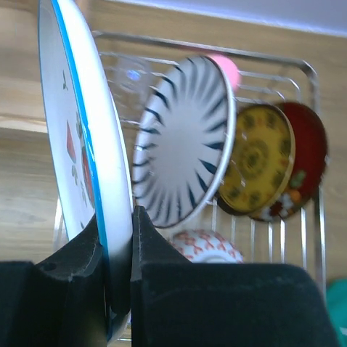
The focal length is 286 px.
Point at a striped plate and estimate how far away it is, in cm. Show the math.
Location: (187, 155)
Edge pixels: (170, 227), (198, 56)
Size in pixels = sqrt((198 - 170)^2 + (227 - 56)^2) = 173 px
True size ≈ 19.2 cm
Distance = focal length * true size / size in pixels = 286 * 19.2 / 173 = 31.7 cm
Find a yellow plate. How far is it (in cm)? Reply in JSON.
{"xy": [256, 160], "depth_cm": 37.2}
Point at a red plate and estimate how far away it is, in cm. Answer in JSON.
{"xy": [307, 145], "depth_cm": 32.8}
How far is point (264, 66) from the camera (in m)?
0.50
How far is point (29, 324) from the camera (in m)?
0.03
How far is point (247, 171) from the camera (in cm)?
38.3
